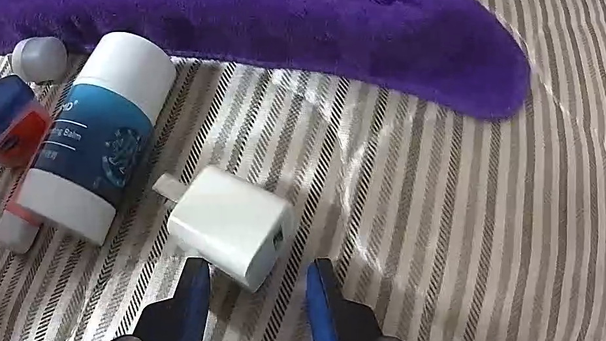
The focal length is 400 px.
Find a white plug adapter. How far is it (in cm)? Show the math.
Position in the image: (231, 223)
Endpoints: (197, 253), (241, 179)
Size in pixels = √((241 − 197)² + (253 − 179)²) = 86 px
Real size ≈ 2.6 cm
Depth = focal length × real size / size in pixels = 400 × 2.6 / 86 = 12.1 cm
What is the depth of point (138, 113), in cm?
13.7
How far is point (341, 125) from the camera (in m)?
0.148
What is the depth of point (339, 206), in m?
0.135
